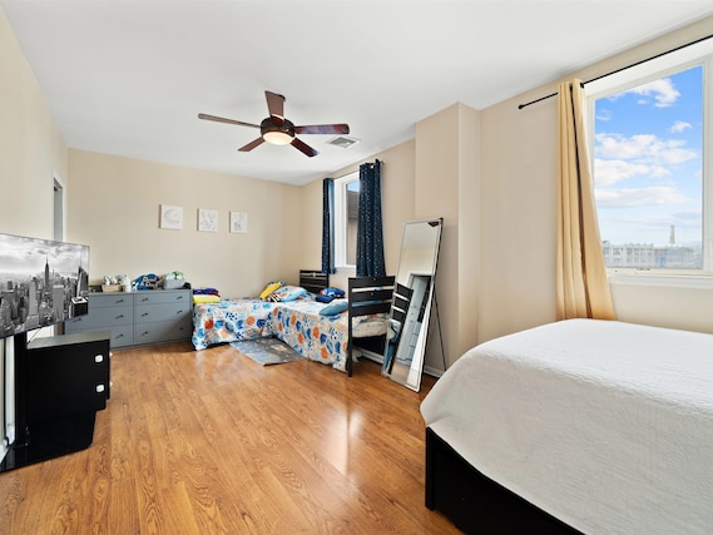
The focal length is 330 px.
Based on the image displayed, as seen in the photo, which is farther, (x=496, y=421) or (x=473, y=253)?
(x=473, y=253)

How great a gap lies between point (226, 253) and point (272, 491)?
4.24 metres

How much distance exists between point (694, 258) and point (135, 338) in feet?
17.7

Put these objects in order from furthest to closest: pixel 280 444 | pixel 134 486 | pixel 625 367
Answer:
pixel 280 444 → pixel 134 486 → pixel 625 367

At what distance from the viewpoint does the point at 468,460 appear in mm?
1299

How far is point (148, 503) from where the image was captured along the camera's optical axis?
1509 mm

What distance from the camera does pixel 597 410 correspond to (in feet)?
3.37

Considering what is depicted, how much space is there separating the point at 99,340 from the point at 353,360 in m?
2.25

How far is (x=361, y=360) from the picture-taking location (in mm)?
3674

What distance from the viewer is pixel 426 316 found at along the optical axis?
300 cm

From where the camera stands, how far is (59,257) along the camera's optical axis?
2234 millimetres

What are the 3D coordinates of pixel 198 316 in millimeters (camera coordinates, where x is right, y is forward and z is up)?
(-2002, 4111, -622)

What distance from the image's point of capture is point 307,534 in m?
1.33

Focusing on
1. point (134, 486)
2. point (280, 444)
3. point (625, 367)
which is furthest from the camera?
point (280, 444)

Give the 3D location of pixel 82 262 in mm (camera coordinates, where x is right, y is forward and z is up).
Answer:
(-2271, 2676, 39)

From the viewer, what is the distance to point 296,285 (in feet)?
19.4

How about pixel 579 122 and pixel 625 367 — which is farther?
pixel 579 122

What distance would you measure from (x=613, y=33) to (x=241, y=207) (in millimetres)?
4864

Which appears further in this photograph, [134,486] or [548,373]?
[134,486]

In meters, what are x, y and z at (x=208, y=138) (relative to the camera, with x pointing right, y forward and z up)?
(-1.70, 3.74, 1.48)

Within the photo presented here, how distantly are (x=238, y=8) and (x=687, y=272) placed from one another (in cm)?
314

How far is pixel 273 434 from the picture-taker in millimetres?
2101

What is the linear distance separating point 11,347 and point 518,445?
2.89 metres
